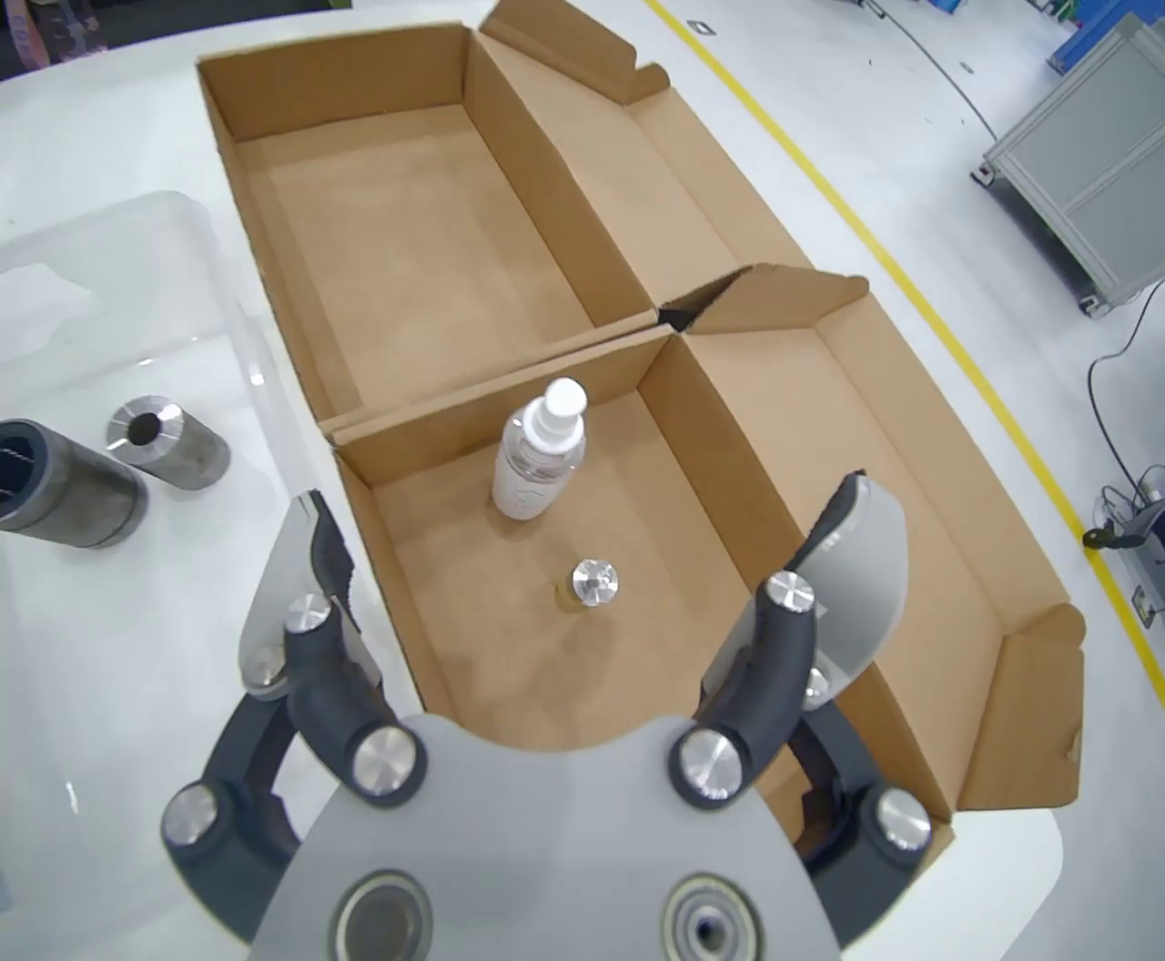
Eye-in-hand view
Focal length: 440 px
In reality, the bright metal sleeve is four centimetres wide.
